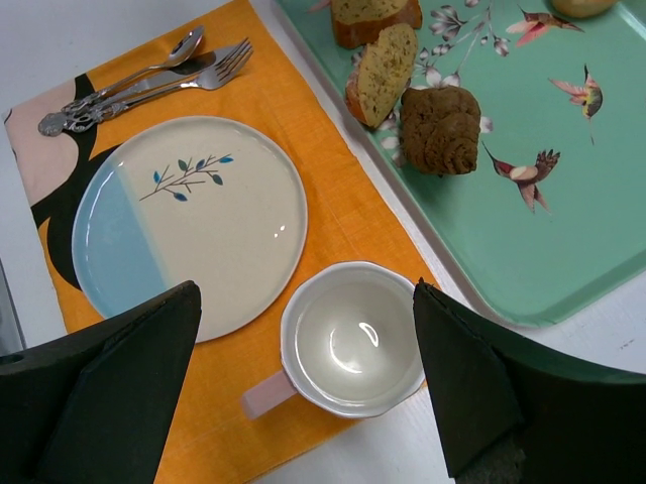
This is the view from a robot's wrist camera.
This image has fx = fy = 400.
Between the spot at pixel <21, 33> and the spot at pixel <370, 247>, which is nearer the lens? Comparing the spot at pixel <370, 247> with the spot at pixel <21, 33>, the nearer to the camera is the spot at pixel <370, 247>.
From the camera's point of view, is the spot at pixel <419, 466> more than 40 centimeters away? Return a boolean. false
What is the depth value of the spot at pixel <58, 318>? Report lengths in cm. The depth of the spot at pixel <58, 318> is 34.0 centimeters.
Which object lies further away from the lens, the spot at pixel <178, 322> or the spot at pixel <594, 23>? Checking the spot at pixel <178, 322> against the spot at pixel <594, 23>, the farther from the camera turns out to be the spot at pixel <594, 23>.
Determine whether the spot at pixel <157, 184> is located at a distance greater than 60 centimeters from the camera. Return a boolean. false
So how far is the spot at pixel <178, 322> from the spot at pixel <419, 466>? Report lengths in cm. A string stretched from the spot at pixel <178, 322> to the spot at pixel <419, 466> would measure 24.0 centimeters.
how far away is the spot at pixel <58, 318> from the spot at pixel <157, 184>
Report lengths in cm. The straight-line distance between the spot at pixel <157, 184> and the spot at pixel <58, 318> is 14.5 centimeters.
